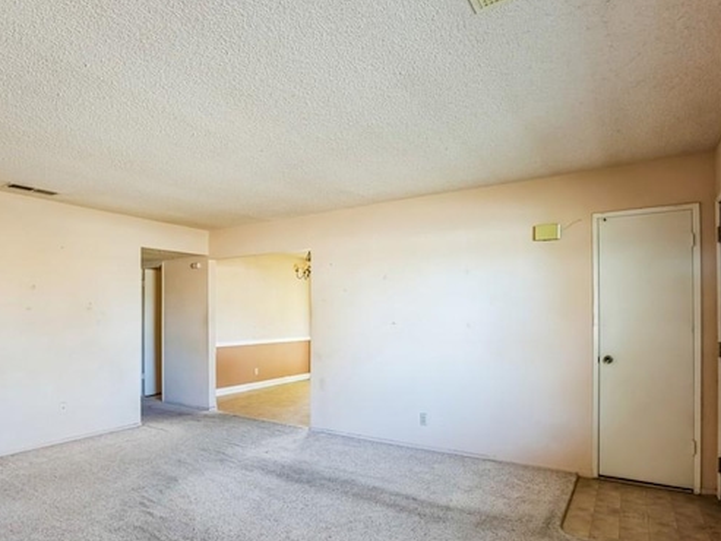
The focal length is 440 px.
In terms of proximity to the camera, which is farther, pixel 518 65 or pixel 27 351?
pixel 27 351

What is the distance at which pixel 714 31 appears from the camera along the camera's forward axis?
5.90 ft

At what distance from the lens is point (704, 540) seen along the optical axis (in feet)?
8.17

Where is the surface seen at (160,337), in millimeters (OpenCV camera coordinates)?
(-3360, 1127, 7499)

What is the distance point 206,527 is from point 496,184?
350 cm

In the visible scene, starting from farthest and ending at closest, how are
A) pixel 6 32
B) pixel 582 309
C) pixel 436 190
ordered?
pixel 436 190
pixel 582 309
pixel 6 32

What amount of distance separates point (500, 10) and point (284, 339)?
715 centimetres

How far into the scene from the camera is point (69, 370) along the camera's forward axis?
4795 millimetres

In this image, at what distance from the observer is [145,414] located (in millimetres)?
5950

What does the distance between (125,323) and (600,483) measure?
5.20 metres

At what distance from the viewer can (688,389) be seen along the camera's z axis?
10.5ft

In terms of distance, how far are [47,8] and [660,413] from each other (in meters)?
4.33

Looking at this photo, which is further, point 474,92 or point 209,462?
point 209,462

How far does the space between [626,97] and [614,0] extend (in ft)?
2.93

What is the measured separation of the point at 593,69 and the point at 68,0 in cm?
223

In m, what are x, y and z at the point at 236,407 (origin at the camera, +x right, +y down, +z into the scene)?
(-1.77, 1.96, 6.32)

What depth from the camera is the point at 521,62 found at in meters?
2.06

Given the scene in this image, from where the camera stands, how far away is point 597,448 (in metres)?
3.48

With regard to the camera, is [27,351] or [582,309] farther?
[27,351]

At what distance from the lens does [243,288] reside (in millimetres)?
7457

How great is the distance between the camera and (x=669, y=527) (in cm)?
267

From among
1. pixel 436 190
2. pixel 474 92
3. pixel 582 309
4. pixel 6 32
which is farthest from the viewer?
pixel 436 190

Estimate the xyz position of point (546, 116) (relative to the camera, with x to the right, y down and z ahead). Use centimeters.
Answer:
(111, -92, 263)
